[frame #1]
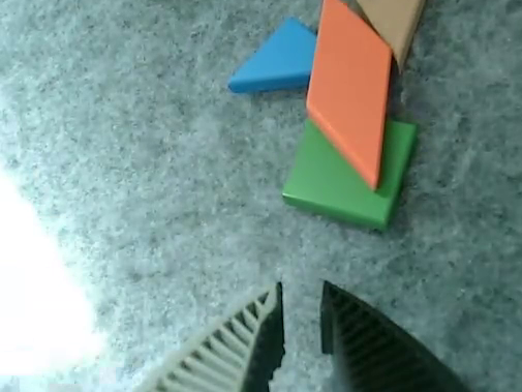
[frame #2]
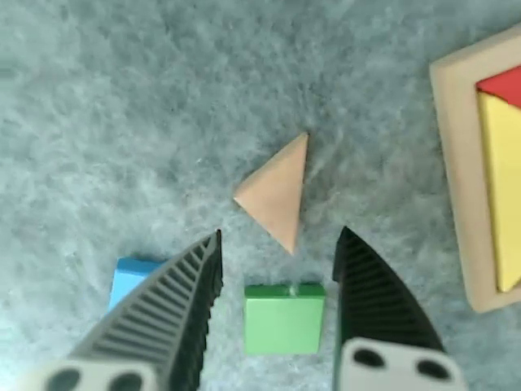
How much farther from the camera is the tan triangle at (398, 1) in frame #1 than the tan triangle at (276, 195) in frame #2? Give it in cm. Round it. 2 cm
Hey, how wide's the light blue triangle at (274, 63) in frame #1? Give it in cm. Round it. 2 cm
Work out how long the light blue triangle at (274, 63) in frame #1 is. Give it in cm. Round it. 3 cm
